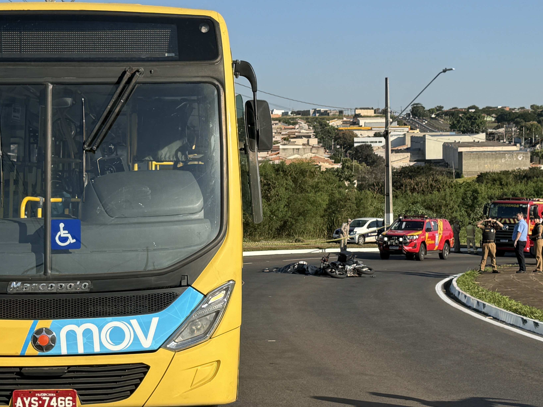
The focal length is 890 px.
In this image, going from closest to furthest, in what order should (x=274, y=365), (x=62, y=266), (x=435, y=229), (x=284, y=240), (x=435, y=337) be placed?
(x=62, y=266) → (x=274, y=365) → (x=435, y=337) → (x=435, y=229) → (x=284, y=240)

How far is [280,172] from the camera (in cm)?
5688

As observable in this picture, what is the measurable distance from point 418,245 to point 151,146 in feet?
106

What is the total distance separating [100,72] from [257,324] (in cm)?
906

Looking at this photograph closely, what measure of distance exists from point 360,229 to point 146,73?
4456 cm

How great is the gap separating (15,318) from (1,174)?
102cm

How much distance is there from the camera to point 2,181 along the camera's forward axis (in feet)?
19.6

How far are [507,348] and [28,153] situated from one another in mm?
8125

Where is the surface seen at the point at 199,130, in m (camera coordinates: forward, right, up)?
(6.32, -0.52, 0.52)

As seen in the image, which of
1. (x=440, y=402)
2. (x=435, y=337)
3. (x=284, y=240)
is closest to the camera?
(x=440, y=402)

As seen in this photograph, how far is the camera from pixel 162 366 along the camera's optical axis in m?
5.80

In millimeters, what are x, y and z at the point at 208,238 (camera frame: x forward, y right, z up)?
(6073, -432, -241)

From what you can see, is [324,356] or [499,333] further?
[499,333]

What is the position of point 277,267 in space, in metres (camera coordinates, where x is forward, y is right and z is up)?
(30.38, 0.19, -2.21)

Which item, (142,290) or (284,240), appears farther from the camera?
(284,240)

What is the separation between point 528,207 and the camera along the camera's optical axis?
3906 centimetres

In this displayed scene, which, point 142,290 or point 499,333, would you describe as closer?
point 142,290

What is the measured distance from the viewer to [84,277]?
18.8 feet

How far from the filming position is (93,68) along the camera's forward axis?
6175 mm

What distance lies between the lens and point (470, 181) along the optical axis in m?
74.3

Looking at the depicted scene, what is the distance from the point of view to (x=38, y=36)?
6.25 m

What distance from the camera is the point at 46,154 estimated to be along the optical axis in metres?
5.95

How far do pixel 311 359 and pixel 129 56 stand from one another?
5725mm
